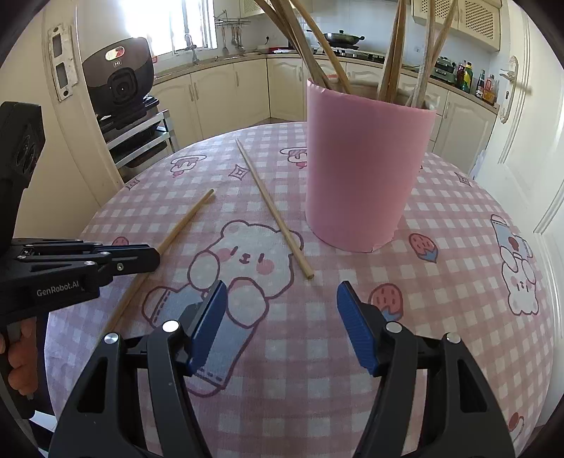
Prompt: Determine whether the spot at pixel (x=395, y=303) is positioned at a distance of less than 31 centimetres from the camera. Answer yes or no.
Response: yes

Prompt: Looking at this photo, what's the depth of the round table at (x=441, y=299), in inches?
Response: 4.8 inches

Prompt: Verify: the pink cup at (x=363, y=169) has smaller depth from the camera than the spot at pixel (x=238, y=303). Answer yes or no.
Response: yes

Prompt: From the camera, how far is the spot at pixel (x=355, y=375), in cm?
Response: 9.7 centimetres

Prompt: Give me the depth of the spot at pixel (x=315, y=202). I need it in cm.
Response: 15.1 centimetres

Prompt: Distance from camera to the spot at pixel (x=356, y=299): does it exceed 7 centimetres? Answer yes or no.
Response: yes

